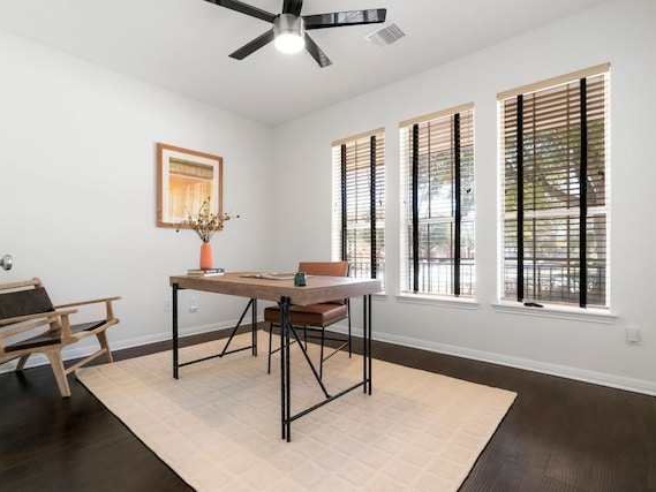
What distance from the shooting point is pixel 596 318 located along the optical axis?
2598mm

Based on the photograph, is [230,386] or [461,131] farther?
[461,131]

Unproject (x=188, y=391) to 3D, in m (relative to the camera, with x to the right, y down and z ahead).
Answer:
(-0.99, 1.03, 2.46)

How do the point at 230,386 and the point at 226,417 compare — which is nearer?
the point at 226,417

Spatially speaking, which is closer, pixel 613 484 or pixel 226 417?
pixel 613 484

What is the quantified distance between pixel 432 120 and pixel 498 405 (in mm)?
2674

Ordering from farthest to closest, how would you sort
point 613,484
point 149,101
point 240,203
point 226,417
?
point 240,203, point 149,101, point 226,417, point 613,484

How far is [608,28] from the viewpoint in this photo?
8.43 ft

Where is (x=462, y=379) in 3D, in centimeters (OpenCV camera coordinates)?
(105, 104, 268)

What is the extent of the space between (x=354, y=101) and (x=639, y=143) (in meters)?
2.75

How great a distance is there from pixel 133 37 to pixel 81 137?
107 centimetres

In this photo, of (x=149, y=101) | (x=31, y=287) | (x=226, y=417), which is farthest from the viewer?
(x=149, y=101)

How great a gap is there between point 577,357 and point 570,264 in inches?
28.8

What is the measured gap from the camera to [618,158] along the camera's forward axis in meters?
2.53

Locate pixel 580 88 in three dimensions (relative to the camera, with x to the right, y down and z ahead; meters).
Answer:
(2.01, -1.26, 2.74)

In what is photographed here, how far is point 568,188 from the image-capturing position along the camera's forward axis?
110 inches

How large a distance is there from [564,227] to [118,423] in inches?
137

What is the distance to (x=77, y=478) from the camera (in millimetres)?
1544

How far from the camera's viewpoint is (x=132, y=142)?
367 cm

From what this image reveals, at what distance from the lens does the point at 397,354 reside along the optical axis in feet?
10.9

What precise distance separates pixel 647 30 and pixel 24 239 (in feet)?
16.8

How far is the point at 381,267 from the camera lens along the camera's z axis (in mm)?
3997

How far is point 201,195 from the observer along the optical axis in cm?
425
